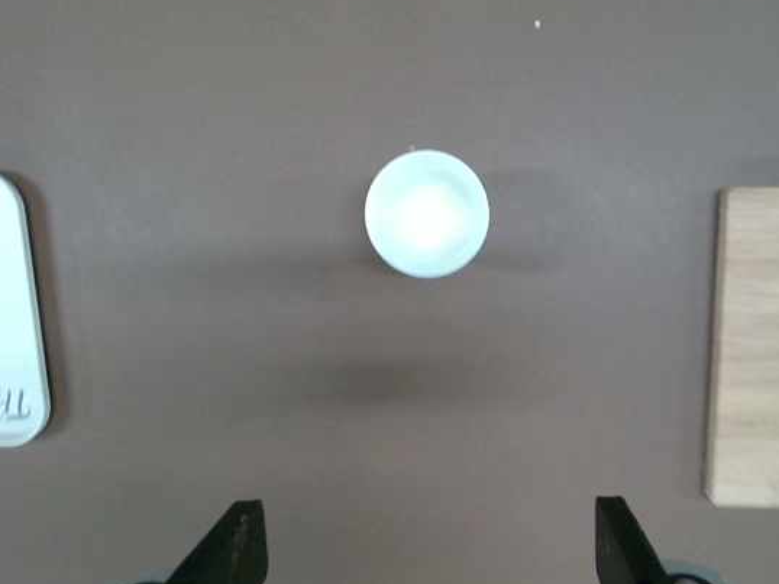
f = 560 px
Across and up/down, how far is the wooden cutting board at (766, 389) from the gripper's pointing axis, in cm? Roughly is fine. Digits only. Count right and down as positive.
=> +23, +3
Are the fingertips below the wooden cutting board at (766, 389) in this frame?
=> yes
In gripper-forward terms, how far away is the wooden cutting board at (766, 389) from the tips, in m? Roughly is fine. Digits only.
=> 0.24
